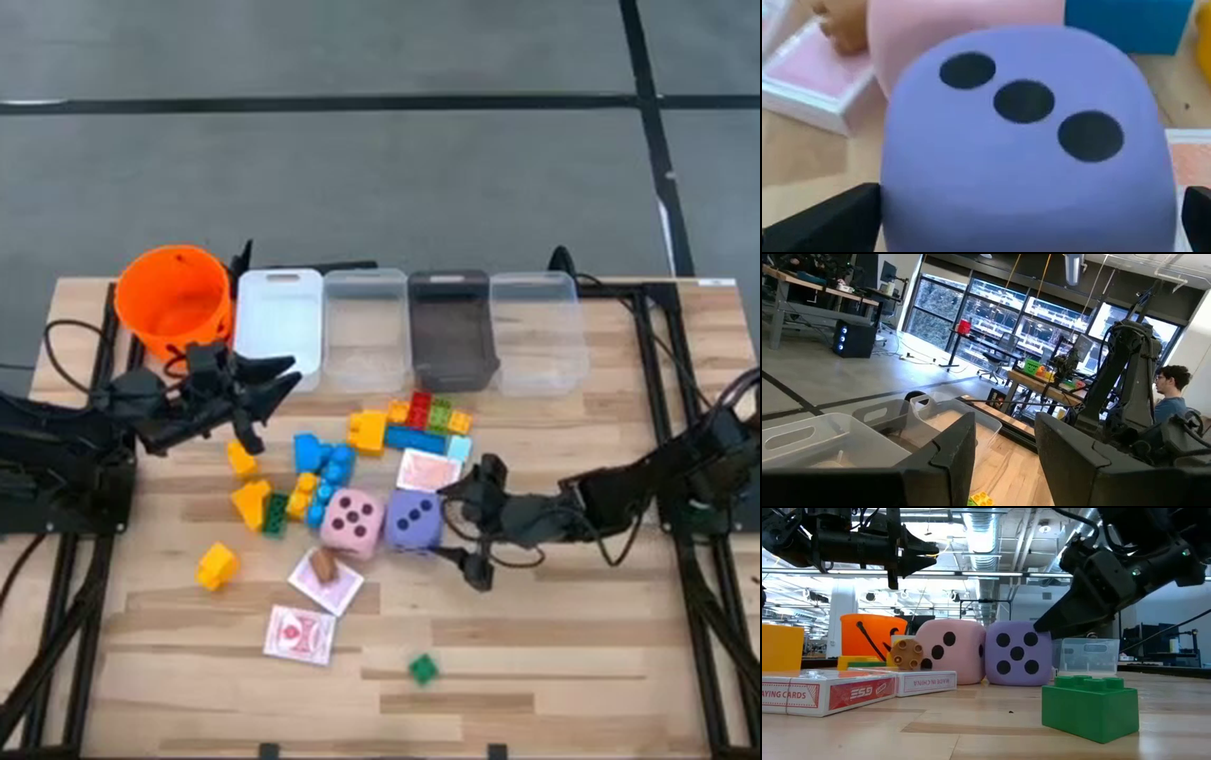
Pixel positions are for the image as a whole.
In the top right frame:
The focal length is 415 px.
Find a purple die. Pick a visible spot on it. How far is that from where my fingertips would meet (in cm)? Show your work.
Where the fingertips would meet: at (1036, 201), depth ~ 10.9 cm
Purple die: at (1021, 142), depth ~ 9.8 cm
Forward = object depth - fingertip depth = 9.8 - 10.9 = -1.1 cm
Right of the fingertips ~ -0.5 cm
Down from the fingertips ~ -1.6 cm
Straight-line distance = sqrt(forward**2 + right**2 + down**2) = sqrt((-1.1)**2 + (-0.5)**2 + (-1.6)**2) = 2.0 cm
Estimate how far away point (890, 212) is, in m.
0.102
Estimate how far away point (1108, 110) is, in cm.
10.1
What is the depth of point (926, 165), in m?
0.098
